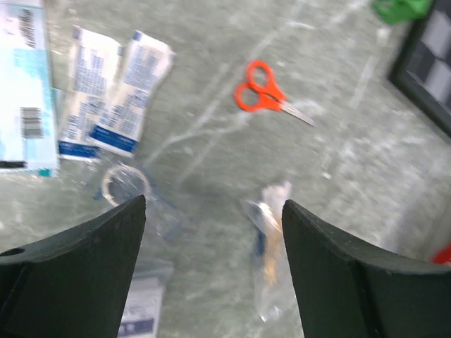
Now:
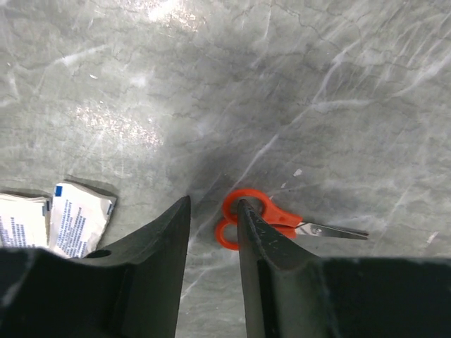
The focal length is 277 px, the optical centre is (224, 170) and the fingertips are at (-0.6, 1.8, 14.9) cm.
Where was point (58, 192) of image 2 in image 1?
[137, 37]
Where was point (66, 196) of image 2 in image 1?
[142, 42]
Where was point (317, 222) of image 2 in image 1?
[289, 102]
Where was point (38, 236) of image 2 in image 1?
[111, 71]
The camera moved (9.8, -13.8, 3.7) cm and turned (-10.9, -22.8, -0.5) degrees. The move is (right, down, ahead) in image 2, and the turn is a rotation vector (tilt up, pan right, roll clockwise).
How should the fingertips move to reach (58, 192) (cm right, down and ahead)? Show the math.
In image 1: (137, 37)
Lens distortion: small
Corrected for the turn = (137, 37) rotated by (10.9, 22.8, 0.5) degrees = (248, -28)
Disparity in y = -28 − 192 = -220 px
Pixels from centre = -28 − 170 = -198 px
Depth = (focal length × move down − pixels from centre × move ahead) ÷ disparity = (277 × (-13.8) − (-198) × 3.7) ÷ (-220) = (-3822.6 − (-732.6)) ÷ (-220) = -3090 ÷ (-220) = 14.0 cm
Right of the camera = (x − centre x) × depth ÷ focal length = (58 − 224) × 14.0 ÷ 277 = -8.4 cm
Down from the camera = (y − centre y) × depth ÷ focal length = (192 − 170) × 14.0 ÷ 277 = 1.1 cm
Offset = (right, down, depth) − fingertips = (-8.4, 1.1, 14.0) − (-0.6, 1.8, 14.9) = (-7.8, -0.7, -0.9) cm
If I closed now, would that point be between the fingertips? no
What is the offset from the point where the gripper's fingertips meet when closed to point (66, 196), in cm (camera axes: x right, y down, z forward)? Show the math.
In image 1: (142, 42)
Lens distortion: small
Corrected for the turn = (142, 42) rotated by (10.9, 22.8, 0.5) degrees = (254, -23)
Disparity in y = -23 − 196 = -219 px
Pixels from centre = -23 − 170 = -193 px
Depth = (focal length × move down − pixels from centre × move ahead) ÷ disparity = (277 × (-13.8) − (-193) × 3.7) ÷ (-219) = (-3822.6 − (-714.1)) ÷ (-219) = -3108.5 ÷ (-219) = 14.2 cm
Right of the camera = (x − centre x) × depth ÷ focal length = (66 − 224) × 14.2 ÷ 277 = -8.1 cm
Down from the camera = (y − centre y) × depth ÷ focal length = (196 − 170) × 14.2 ÷ 277 = 1.3 cm
Offset = (right, down, depth) − fingertips = (-8.1, 1.3, 14.2) − (-0.6, 1.8, 14.9) = (-7.5, -0.5, -0.7) cm
If I closed now, would that point be between the fingertips? no
